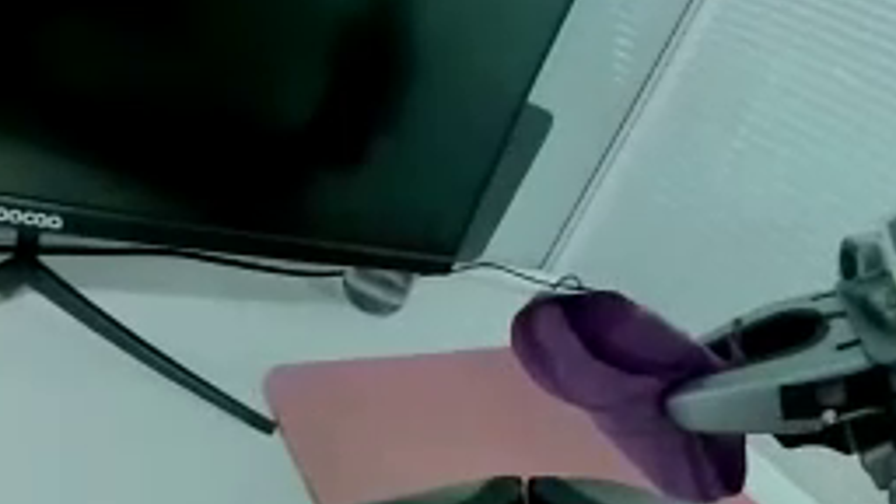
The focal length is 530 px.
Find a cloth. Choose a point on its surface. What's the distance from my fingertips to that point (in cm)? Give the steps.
Where the fingertips would meet: at (564, 464), depth ≈ 11.0 cm
Cloth: at (607, 358), depth ≈ 26.2 cm
Ahead = object depth - fingertip depth = 26.2 - 11.0 = 15.2 cm
Right of the fingertips ≈ 3.2 cm
Down from the fingertips ≈ 1.7 cm
Total distance = sqrt(ahead^2 + right^2 + down^2) = sqrt(15.2^2 + 3.2^2 + 1.7^2) = 15.6 cm
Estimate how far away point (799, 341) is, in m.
0.271
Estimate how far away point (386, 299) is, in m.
0.528
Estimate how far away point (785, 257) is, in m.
0.721
